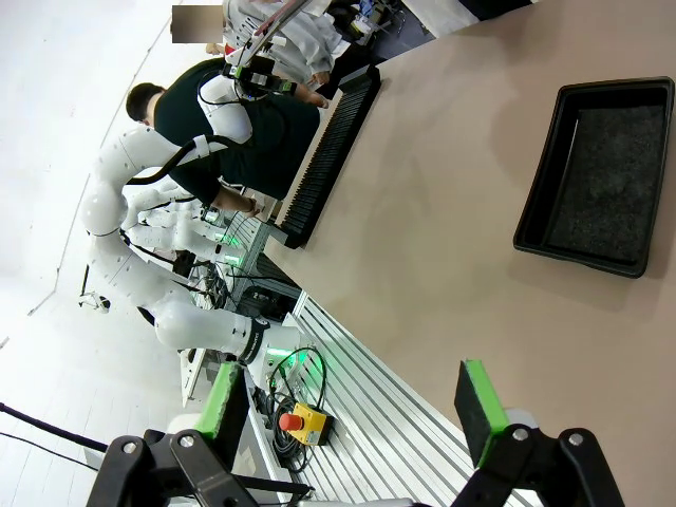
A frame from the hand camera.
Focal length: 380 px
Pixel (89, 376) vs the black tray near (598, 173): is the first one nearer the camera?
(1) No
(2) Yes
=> 1
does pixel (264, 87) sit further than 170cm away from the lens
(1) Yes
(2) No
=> 2
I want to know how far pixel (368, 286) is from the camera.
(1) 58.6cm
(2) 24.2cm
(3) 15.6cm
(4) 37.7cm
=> 1
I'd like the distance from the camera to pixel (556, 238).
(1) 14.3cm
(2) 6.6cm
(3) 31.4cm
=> 3
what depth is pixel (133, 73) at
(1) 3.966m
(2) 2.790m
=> 1
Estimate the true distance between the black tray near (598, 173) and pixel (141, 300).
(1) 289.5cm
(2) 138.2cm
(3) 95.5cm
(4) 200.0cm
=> 3
